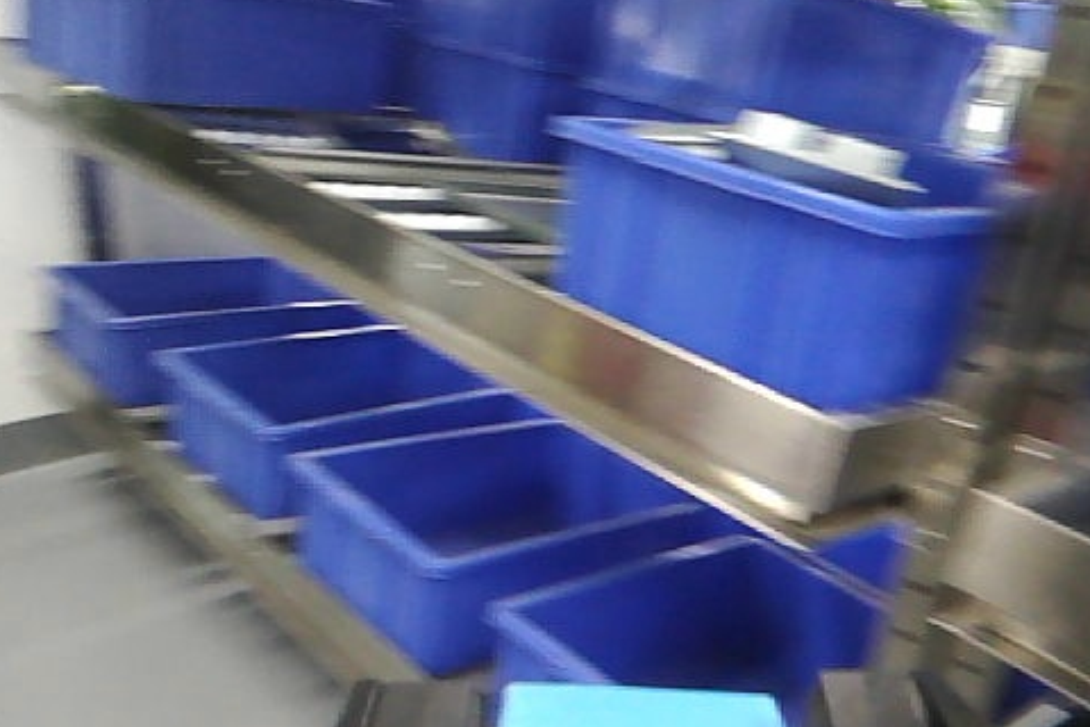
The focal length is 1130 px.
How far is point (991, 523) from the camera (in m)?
0.764
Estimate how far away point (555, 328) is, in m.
0.914
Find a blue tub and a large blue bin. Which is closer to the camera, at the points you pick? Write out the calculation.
Blue tub: at (128, 312), depth ≈ 212.7 cm
Large blue bin: at (482, 510), depth ≈ 191.6 cm
Compare the depths: 191.6 < 212.7
Closer: large blue bin
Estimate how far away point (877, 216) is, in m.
0.774
